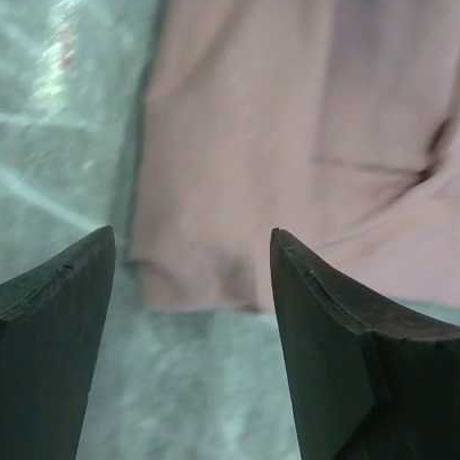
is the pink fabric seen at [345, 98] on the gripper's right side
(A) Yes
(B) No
(A) Yes
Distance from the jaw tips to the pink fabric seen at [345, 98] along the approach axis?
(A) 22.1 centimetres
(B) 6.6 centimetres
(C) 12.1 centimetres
(C) 12.1 centimetres
